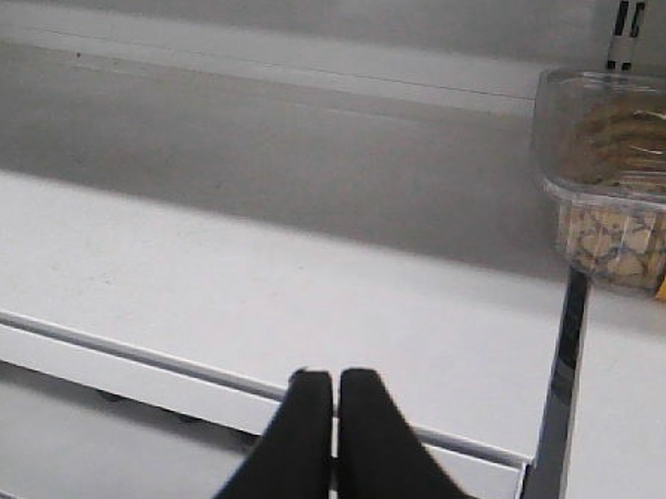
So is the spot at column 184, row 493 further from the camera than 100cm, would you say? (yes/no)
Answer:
No.
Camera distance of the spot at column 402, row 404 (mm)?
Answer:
Roughly 423mm.
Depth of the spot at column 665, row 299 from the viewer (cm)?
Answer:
Roughly 47.0cm.
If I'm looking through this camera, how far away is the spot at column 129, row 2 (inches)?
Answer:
Roughly 28.8in.
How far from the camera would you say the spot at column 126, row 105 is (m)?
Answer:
Roughly 0.713m.
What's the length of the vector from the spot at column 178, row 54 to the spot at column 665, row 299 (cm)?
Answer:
Roughly 51.6cm.
